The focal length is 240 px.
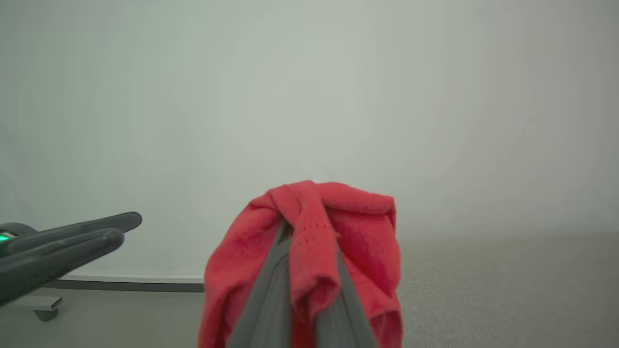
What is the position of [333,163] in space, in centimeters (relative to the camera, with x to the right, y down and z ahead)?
(7.0, -8.3, 67.3)

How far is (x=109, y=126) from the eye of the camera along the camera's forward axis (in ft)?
2.129

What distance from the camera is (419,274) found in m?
0.378

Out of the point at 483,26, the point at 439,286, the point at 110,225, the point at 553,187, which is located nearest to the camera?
the point at 110,225

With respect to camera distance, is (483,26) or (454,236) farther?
(454,236)

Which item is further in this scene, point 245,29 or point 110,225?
point 245,29

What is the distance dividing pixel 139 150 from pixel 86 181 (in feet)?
0.708

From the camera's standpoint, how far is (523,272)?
348mm

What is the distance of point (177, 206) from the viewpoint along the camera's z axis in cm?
72.5

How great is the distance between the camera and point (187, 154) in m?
0.672

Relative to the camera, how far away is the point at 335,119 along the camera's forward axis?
634 millimetres

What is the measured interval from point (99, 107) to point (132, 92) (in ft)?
0.364

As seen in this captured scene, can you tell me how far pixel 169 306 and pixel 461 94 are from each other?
1083 mm

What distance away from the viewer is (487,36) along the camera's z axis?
552 millimetres

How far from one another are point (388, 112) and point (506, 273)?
0.443 m

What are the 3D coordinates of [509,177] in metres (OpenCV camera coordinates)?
(0.585, -0.045, 0.670)

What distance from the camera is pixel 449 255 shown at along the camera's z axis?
41.4cm
